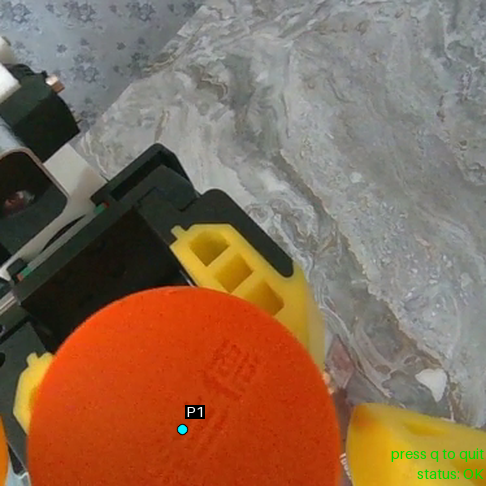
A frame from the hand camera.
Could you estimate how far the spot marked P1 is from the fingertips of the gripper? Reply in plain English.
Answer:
I estimate 0.019 meters.
